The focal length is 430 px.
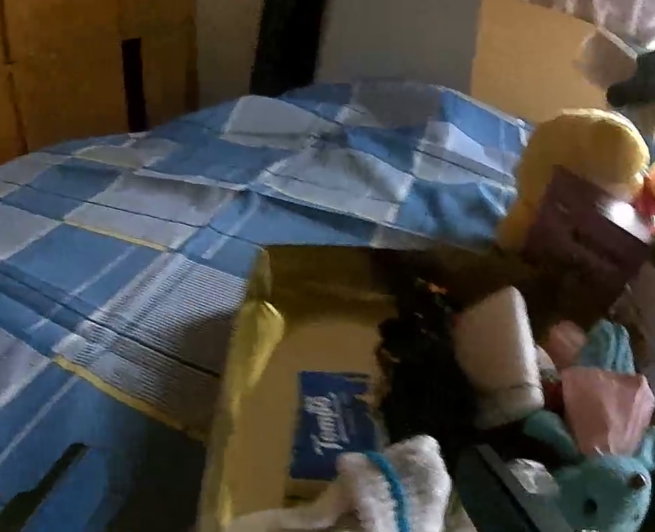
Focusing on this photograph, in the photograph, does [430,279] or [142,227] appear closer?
[430,279]

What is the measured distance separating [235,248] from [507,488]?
0.347 meters

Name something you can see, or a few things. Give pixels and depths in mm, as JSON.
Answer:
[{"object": "white roll", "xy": [498, 350], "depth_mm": 250}, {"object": "dark red box", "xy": [581, 233], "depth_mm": 308}, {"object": "gold cardboard box", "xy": [318, 309], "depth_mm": 338}, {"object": "pink cloth", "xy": [609, 399], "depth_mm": 197}, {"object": "bed", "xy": [41, 267], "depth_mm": 351}, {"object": "teal plush", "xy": [609, 489], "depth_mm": 153}]

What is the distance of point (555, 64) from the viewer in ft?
2.699

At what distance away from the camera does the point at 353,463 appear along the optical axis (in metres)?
0.171

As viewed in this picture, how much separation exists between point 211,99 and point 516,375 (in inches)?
55.08

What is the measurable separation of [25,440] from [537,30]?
115.0cm

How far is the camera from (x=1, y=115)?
63.5 centimetres

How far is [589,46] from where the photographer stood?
0.273m

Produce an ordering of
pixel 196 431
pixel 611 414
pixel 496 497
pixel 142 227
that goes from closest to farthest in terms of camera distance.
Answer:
pixel 496 497
pixel 611 414
pixel 196 431
pixel 142 227

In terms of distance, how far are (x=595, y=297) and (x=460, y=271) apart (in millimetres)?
131

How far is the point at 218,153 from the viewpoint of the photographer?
60.2 centimetres

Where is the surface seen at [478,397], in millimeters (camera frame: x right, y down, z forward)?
(92, 76, 236)

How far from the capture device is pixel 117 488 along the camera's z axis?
19.3 cm

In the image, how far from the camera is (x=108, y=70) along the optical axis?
0.910 metres

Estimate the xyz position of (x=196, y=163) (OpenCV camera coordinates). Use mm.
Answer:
(-179, -146, 562)

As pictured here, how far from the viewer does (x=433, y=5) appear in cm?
86.2

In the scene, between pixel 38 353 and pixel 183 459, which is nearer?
pixel 183 459
